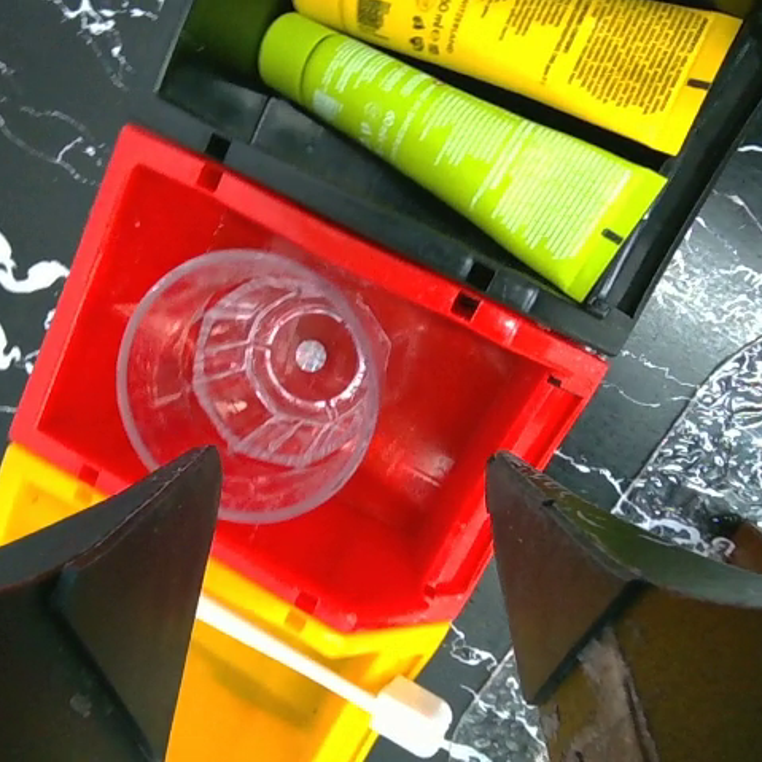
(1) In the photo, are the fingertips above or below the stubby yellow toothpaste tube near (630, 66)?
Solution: Below
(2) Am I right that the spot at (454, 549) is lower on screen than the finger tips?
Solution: Yep
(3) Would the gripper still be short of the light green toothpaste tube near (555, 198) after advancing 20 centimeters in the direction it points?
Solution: Nope
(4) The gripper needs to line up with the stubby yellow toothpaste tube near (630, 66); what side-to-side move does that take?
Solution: Right by 8.8 centimeters
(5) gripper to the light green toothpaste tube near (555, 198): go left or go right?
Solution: Right
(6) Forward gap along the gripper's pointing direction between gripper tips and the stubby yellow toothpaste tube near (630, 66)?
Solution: About 12.3 centimeters
